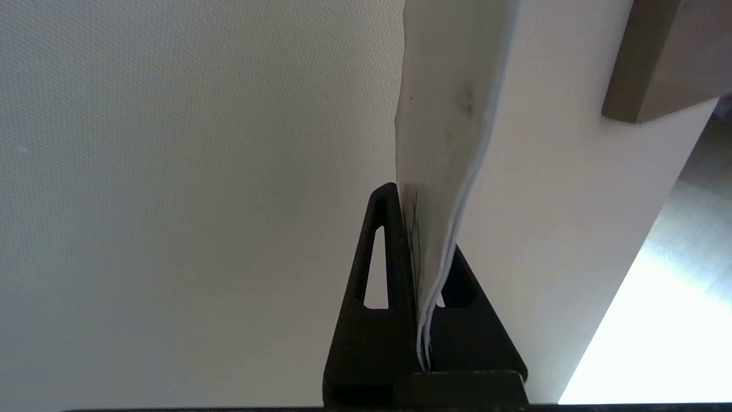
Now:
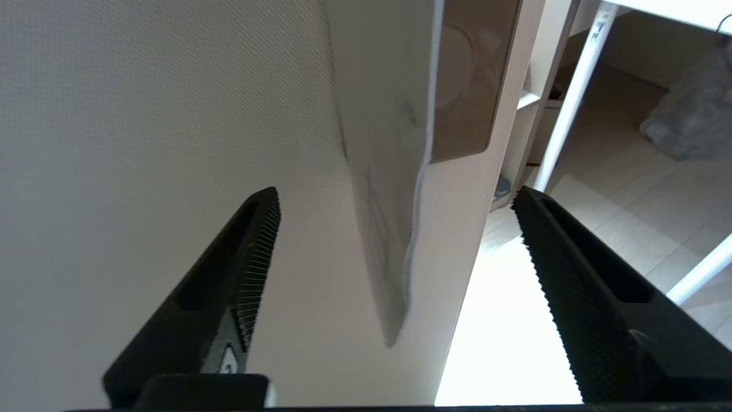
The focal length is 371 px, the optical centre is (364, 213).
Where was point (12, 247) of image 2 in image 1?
[344, 227]
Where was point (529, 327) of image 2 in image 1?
[624, 317]
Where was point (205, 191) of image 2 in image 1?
[494, 163]
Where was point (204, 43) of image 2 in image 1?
[551, 19]
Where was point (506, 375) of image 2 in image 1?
[611, 368]
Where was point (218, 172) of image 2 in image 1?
[511, 143]
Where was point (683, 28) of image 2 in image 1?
out of view
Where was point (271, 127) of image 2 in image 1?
[563, 96]
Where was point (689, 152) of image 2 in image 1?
out of view
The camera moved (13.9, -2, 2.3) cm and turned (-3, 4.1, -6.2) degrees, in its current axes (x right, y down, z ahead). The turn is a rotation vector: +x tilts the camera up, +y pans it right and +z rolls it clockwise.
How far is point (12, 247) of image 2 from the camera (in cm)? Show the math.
In image 1: (344, 227)
Lens distortion: small
Corrected for the turn = (344, 227) rotated by (3, -4.1, 6.2) degrees = (317, 204)
Disparity in x = 317 - 12 = 305 px
Pixels from centre = 317 - 364 = -47 px
Depth = (focal length * move right - pixels from centre * move ahead) / disparity = (371 * 13.9 - (-47) * 2.3) / 305 = (5156.9 - (-108.1)) / 305 = 5265 / 305 = 17.3 cm
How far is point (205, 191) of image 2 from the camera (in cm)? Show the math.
In image 1: (494, 163)
Lens distortion: small
Corrected for the turn = (494, 163) rotated by (3, -4.1, 6.2) degrees = (471, 157)
Disparity in x = 471 - 205 = 266 px
Pixels from centre = 471 - 364 = 107 px
Depth = (focal length * move right - pixels from centre * move ahead) / disparity = (371 * 13.9 - 107 * 2.3) / 266 = (5156.9 - 246.1) / 266 = 4910.8 / 266 = 18.5 cm
